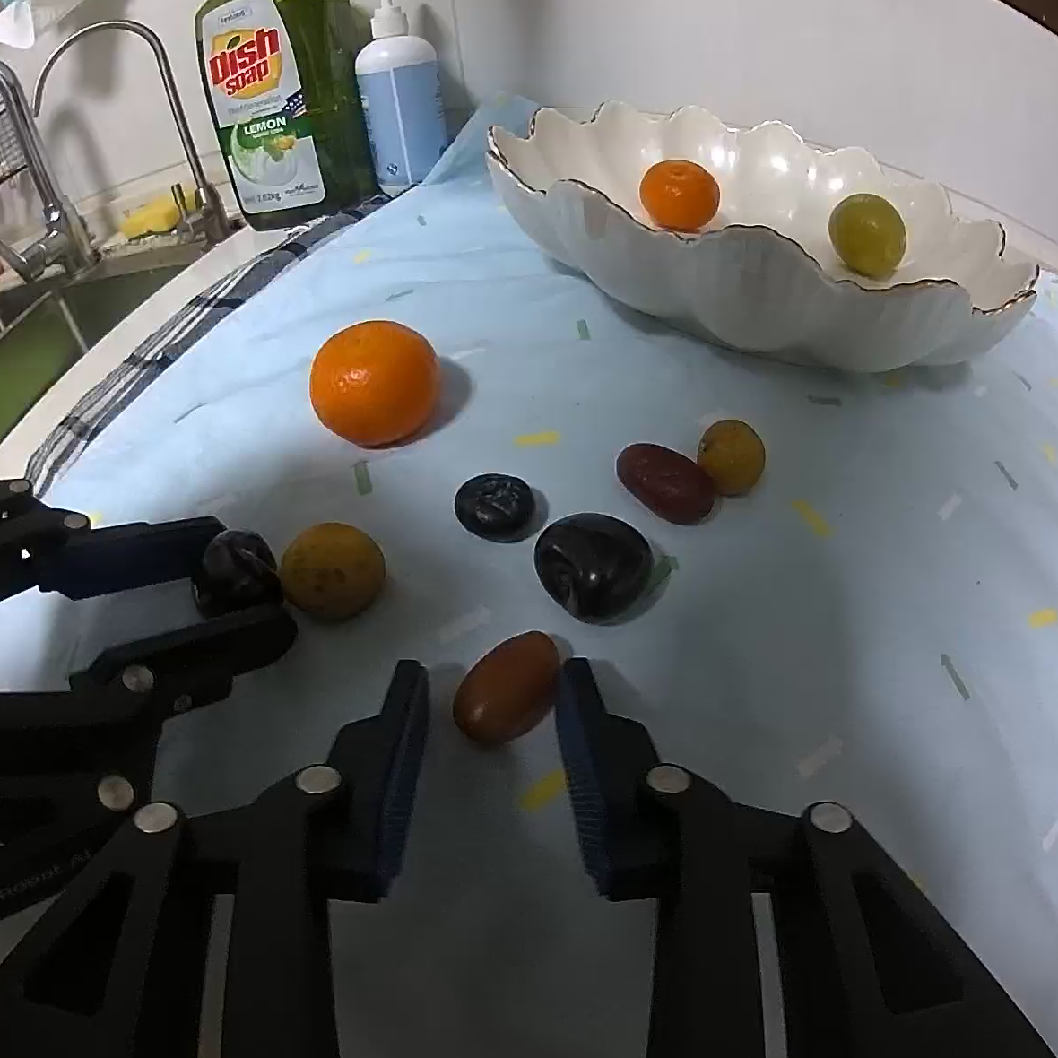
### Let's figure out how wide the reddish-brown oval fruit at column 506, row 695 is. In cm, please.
2.0 centimetres, roughly.

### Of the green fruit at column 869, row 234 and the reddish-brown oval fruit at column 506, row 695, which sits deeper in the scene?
The green fruit.

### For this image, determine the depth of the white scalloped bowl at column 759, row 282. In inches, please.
It's about 5.6 inches away.

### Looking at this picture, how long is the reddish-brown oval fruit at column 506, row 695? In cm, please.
Maybe 2.9 centimetres.

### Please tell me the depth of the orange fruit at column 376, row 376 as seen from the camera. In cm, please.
I'd say 16.7 centimetres.

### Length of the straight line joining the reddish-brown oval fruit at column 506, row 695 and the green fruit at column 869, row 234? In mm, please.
About 296 millimetres apart.

